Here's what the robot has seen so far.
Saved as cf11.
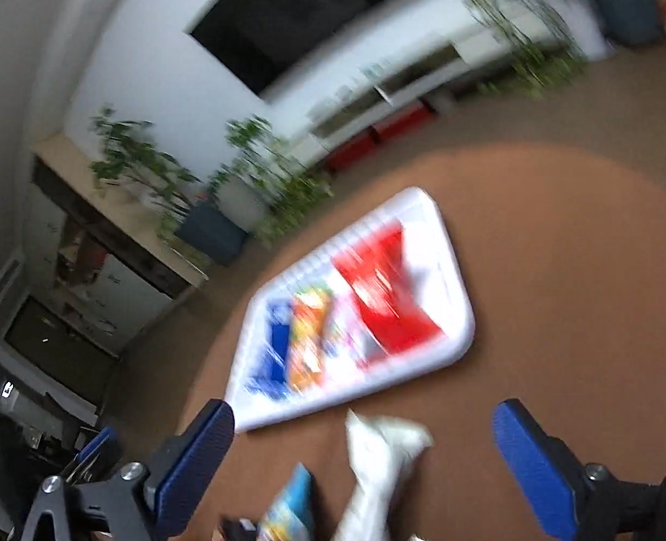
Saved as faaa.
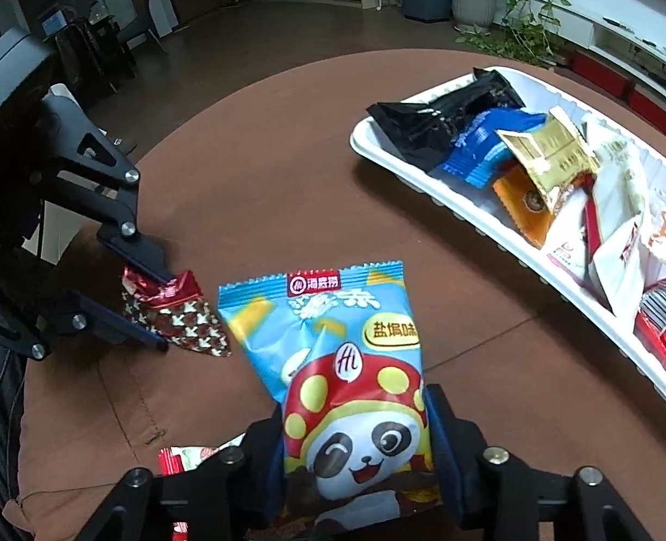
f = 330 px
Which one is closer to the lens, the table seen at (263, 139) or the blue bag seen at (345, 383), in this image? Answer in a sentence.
Pretty sure it's the blue bag.
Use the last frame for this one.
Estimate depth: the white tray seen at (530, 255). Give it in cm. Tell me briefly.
About 11.5 centimeters.
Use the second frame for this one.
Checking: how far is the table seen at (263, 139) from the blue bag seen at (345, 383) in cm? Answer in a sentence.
That's roughly 20.5 centimeters.
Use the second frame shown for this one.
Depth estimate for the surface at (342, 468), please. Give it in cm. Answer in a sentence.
It's roughly 7.3 centimeters from the lens.
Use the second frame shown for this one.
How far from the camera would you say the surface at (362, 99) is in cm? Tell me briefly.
Approximately 24.8 centimeters.
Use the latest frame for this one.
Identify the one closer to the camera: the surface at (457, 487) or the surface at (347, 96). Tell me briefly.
The surface at (457, 487), by the look of it.
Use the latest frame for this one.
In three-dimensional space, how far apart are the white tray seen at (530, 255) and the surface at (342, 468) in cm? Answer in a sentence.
I'd say 10.4 centimeters.
